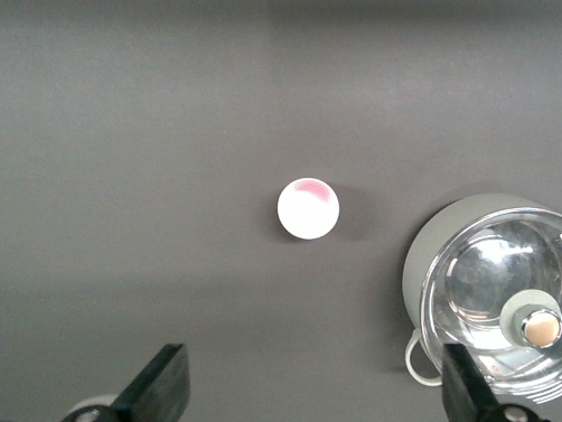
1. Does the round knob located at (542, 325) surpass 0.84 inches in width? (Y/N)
Y
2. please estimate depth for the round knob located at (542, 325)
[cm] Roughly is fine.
~46 centimetres
